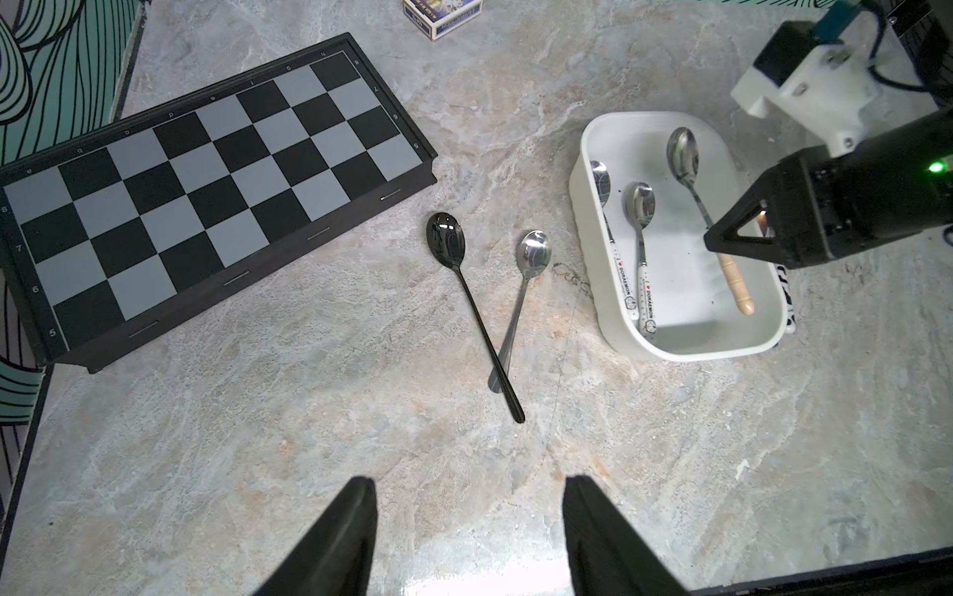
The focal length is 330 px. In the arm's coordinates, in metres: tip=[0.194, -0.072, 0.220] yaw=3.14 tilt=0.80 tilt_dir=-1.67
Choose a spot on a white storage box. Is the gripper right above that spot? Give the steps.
White storage box: pixel (703, 326)
Where the gripper would land: (448, 446)
Error right in the picture ≈ 0.268 m
Error up in the picture ≈ 0.108 m
Picture right, in the arm's axes = (cos(yaw), sin(yaw)) = (cos(3.14), sin(3.14)) = (-1.000, 0.002)
Picture up, in the arm's axes = (-sin(yaw), cos(yaw)) = (-0.002, -1.000)
Move = error right * picture right + error up * picture up = 0.268 * (-1.000, 0.002) + 0.108 * (-0.002, -1.000) = (-0.268, -0.107) m
Goal = tip + move = (0.194, -0.072) + (-0.268, -0.107) = (-0.074, -0.179) m
Distance to move = sqrt((-0.268)^2 + (-0.107)^2) = 0.289 m
Lined up (within 0.02 m)? 0.289 >= 0.02, so no
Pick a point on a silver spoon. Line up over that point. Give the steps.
Silver spoon: pixel (534, 251)
Where the gripper would land: (448, 446)
Error right in the picture ≈ 0.085 m
Error up in the picture ≈ 0.173 m
Picture right, in the arm's axes = (cos(yaw), sin(yaw)) = (cos(3.14), sin(3.14)) = (-1.000, 0.002)
Picture up, in the arm's axes = (-sin(yaw), cos(yaw)) = (-0.002, -1.000)
Move = error right * picture right + error up * picture up = 0.085 * (-1.000, 0.002) + 0.173 * (-0.002, -1.000) = (-0.085, -0.173) m
Goal = tip + move = (0.194, -0.072) + (-0.085, -0.173) = (0.109, -0.245) m
Distance to move = sqrt((-0.085)^2 + (-0.173)^2) = 0.193 m
Lined up to begin with (within 0.02 m)? 0.193 >= 0.02, so no
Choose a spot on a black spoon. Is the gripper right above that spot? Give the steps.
Black spoon: pixel (444, 232)
Where the gripper would land: (448, 446)
Error right in the picture ≈ -0.007 m
Error up in the picture ≈ 0.186 m
Picture right, in the arm's axes = (cos(yaw), sin(yaw)) = (cos(3.14), sin(3.14)) = (-1.000, 0.002)
Picture up, in the arm's axes = (-sin(yaw), cos(yaw)) = (-0.002, -1.000)
Move = error right * picture right + error up * picture up = -0.007 * (-1.000, 0.002) + 0.186 * (-0.002, -1.000) = (0.007, -0.186) m
Goal = tip + move = (0.194, -0.072) + (0.007, -0.186) = (0.201, -0.258) m
Distance to move = sqrt(0.007^2 + (-0.186)^2) = 0.186 m
Lined up (within 0.02 m)? 0.186 >= 0.02, so no
